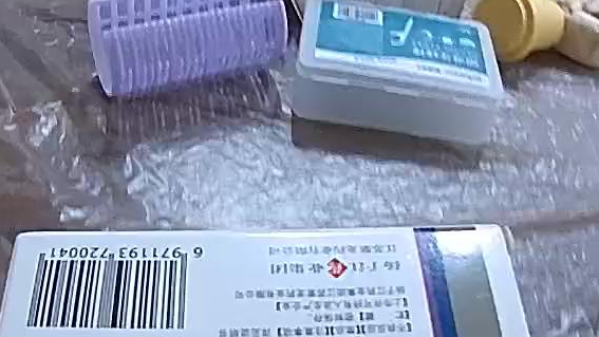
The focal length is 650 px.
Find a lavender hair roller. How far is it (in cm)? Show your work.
Position in the image: (137, 60)
Opposite edges: (96, 66), (287, 32)
Span in the image = √((287 − 96)² + (66 − 32)²) = 194 px
Real span ≈ 7.4 cm
Depth = focal length × real span / span in the image = 650 × 7.4 / 194 = 24.8 cm
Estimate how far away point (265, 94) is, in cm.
25.8
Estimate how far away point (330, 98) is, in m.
0.243
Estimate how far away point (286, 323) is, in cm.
11.0
